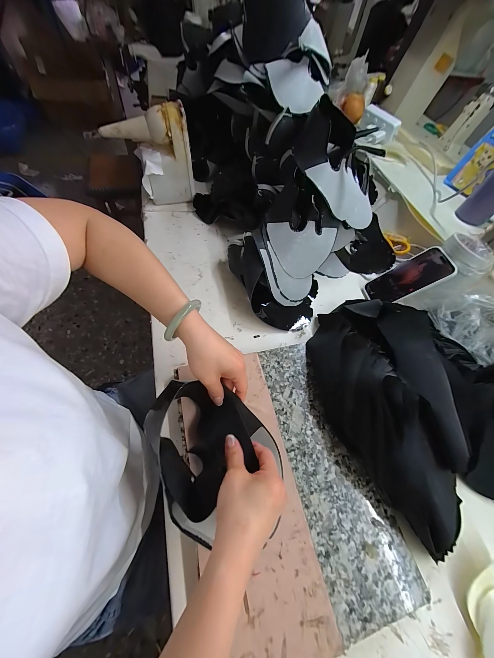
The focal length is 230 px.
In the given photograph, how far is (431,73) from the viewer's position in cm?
87.1

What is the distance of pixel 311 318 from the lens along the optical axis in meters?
0.52

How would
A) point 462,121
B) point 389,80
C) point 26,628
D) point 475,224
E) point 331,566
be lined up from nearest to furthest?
point 26,628
point 331,566
point 475,224
point 462,121
point 389,80

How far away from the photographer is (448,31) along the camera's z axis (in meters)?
0.78

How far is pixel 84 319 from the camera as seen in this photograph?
4.042ft

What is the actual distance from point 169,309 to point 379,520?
415 millimetres

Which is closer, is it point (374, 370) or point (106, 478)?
point (106, 478)

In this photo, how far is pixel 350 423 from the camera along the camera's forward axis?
0.36 metres

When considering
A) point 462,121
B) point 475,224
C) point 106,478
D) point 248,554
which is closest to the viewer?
point 248,554

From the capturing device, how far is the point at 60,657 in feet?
2.23

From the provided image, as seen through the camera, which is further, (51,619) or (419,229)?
(419,229)

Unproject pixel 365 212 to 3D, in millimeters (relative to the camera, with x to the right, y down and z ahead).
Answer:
(279, -274, 538)

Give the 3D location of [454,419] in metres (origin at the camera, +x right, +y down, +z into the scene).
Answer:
(0.297, 0.129, 0.327)

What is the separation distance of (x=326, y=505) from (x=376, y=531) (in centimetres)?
7.2

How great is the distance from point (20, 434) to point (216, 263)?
480 mm

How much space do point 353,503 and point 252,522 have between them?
0.20 m

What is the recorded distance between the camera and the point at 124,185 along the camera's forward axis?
105.4 cm

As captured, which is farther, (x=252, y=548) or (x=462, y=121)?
(x=462, y=121)

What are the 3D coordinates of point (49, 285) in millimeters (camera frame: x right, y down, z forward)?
(-214, -47, 248)

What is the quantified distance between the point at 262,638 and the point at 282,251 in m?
0.56

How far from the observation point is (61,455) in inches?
7.72

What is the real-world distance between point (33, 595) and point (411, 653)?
0.43 m

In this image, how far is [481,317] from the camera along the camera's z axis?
1.546 feet
